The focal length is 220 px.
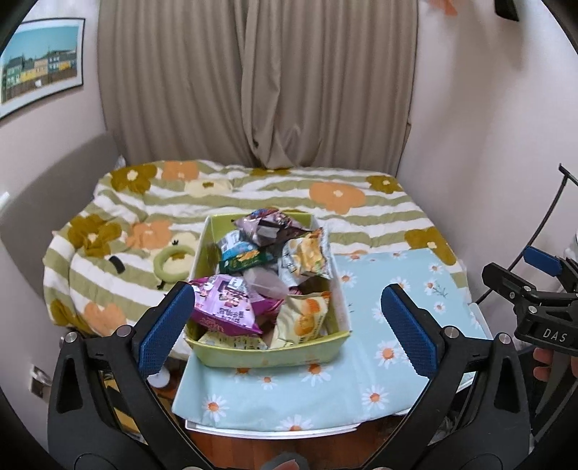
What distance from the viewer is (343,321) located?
12.72 inches

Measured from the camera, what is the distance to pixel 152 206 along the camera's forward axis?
996 millimetres

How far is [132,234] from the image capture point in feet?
2.760

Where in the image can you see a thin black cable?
(544, 220)

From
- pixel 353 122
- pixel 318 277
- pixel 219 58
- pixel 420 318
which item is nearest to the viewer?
pixel 420 318

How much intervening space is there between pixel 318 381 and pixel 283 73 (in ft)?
4.680

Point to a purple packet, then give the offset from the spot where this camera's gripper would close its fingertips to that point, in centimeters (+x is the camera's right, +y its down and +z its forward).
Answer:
[228,304], offset (-8.2, 7.5, 15.5)

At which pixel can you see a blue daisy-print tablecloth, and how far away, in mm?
(394, 275), 543 mm

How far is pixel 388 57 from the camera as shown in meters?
1.042

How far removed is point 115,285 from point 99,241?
24.8cm

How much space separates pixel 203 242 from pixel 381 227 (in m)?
0.850

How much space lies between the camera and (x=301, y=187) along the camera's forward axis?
1.197 m

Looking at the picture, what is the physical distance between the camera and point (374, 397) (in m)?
0.283

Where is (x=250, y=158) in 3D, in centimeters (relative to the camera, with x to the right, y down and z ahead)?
(-24.2, -42.4, 137.2)

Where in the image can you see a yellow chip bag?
(307,253)

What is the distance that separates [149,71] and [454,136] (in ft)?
6.149

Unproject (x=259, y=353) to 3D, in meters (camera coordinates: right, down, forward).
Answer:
(-0.039, 0.182, 0.274)

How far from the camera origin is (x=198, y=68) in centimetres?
101.8

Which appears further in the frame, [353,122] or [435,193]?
[353,122]

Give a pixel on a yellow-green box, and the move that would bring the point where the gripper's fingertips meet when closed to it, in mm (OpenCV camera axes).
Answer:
(267, 353), offset (-28, 148, 147)

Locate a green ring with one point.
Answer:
(172, 262)

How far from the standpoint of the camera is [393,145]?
1.418 meters

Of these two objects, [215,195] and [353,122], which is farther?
[353,122]
